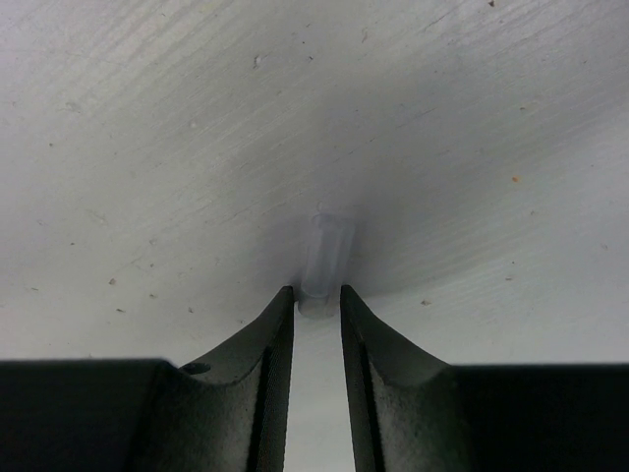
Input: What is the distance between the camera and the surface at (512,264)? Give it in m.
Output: 0.140 m.
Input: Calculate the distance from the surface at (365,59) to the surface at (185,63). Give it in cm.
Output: roughly 4.9 cm
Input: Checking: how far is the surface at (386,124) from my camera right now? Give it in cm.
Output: The surface at (386,124) sits about 11.3 cm away.
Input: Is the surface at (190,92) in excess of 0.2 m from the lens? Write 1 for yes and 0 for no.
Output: 0
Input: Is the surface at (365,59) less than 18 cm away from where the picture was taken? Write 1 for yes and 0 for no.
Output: 1
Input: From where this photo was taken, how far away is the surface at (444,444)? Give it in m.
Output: The depth is 0.039 m.
